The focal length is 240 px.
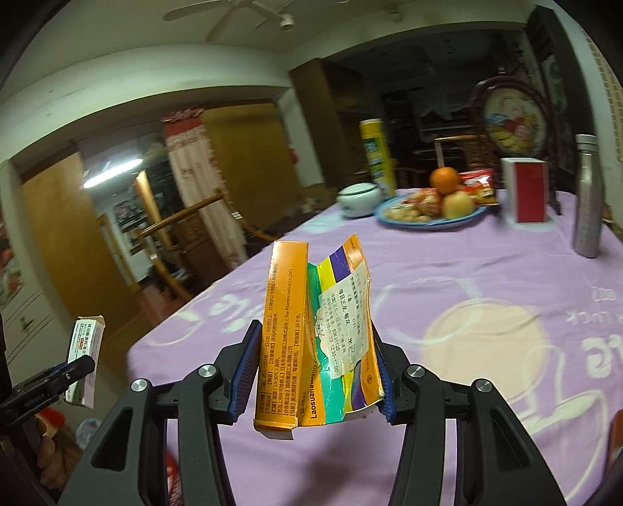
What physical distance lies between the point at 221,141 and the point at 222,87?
516 millimetres

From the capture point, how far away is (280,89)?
2122 mm

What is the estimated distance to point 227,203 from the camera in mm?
1278

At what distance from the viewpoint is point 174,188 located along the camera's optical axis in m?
3.471

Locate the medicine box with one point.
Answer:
(83, 337)

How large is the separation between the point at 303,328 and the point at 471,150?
1516 mm

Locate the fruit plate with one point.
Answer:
[430, 225]

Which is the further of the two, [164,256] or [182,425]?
[164,256]

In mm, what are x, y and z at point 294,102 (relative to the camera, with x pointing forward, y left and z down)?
(2238, 204, -1834)

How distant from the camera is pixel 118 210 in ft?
10.910

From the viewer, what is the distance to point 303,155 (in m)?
2.583

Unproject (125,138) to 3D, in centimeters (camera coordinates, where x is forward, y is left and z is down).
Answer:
(179.5, 212.7, -144.1)

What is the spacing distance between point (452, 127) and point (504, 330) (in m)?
5.253

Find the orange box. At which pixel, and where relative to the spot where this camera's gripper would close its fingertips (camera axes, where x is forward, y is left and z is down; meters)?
(315, 334), offset (-0.010, 0.000, -0.001)

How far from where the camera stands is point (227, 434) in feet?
0.631

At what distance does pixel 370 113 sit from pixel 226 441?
12.117 feet

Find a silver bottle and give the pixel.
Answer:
[588,195]

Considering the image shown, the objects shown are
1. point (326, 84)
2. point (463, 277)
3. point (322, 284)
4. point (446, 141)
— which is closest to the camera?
point (322, 284)

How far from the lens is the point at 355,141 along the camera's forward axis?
2.484 metres

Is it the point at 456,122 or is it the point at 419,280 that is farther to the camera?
the point at 456,122

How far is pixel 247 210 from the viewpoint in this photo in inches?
85.34
